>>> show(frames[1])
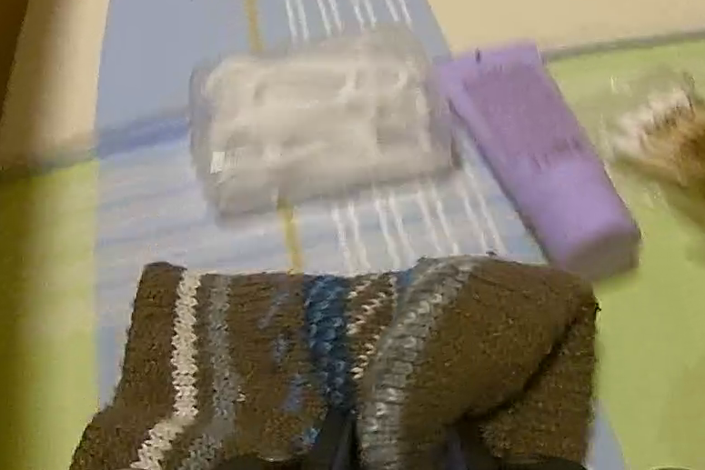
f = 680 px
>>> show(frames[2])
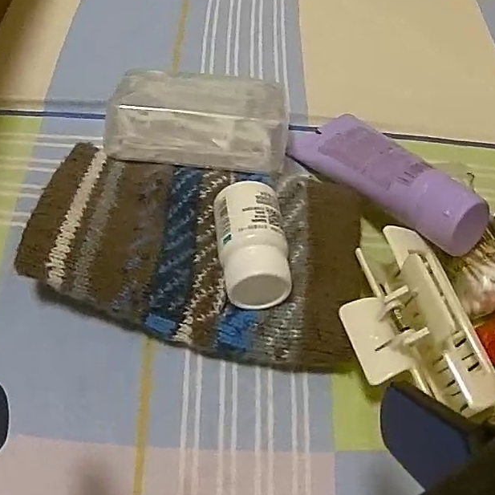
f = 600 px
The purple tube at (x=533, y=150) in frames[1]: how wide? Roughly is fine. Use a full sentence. Edge to edge, the purple tube at (x=533, y=150) in frames[1] spans 3 centimetres.
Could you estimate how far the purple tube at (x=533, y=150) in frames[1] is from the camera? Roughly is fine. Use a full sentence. The camera sees the purple tube at (x=533, y=150) in frames[1] at a depth of 21 centimetres.
